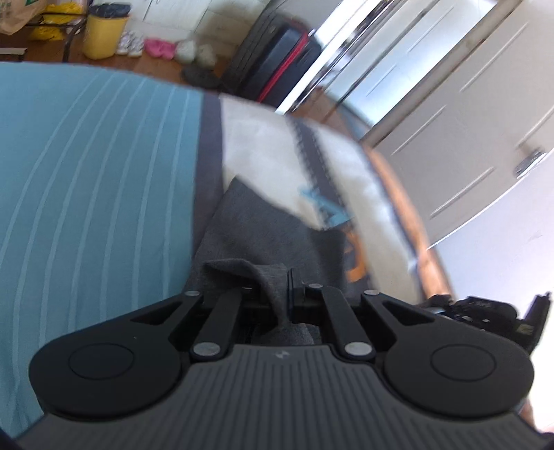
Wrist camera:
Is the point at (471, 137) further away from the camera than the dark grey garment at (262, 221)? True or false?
True

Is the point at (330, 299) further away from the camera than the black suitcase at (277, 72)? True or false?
False

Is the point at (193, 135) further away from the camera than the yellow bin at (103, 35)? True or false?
False

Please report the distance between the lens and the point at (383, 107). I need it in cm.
It's 238.2 cm away.

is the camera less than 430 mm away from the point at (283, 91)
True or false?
False

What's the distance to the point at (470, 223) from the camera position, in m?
It's roughly 1.228 m from the lens.

